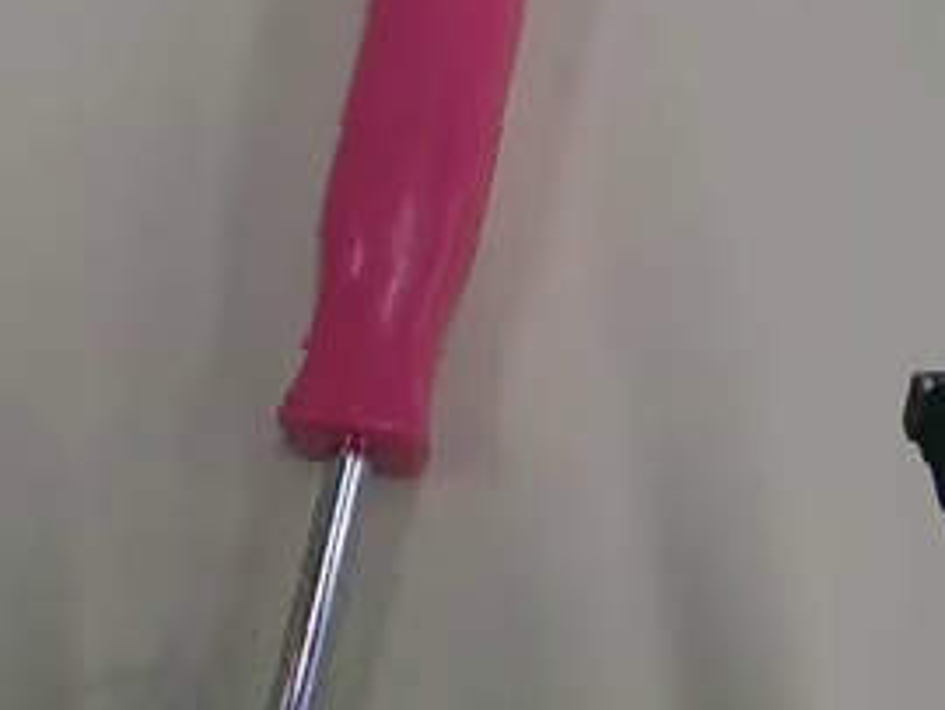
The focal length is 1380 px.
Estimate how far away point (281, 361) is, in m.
0.172
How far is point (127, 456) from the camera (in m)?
0.169
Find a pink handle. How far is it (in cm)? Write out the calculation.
Location: (421, 134)
Edges: (341, 140), (492, 173)
Size in pixels = √((492 - 341)² + (173 - 140)²) = 155 px
Physical size ≈ 1.8 cm
Distance from the camera = focal length × physical size / size in pixels = 1380 × 1.8 / 155 = 16.0 cm
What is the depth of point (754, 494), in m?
0.160
